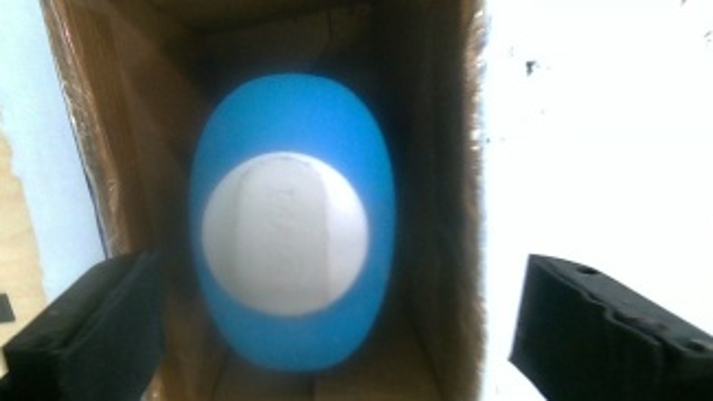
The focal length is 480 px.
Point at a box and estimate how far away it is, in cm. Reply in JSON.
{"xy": [154, 55], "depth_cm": 17.0}
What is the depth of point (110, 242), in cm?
12.7
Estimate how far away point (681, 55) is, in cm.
25.0
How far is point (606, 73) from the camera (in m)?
0.255
